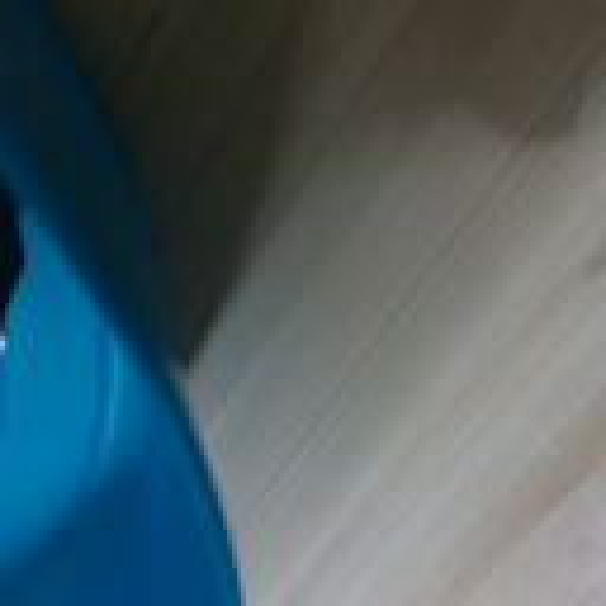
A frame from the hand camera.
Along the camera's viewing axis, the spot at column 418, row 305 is 10.2 cm out.
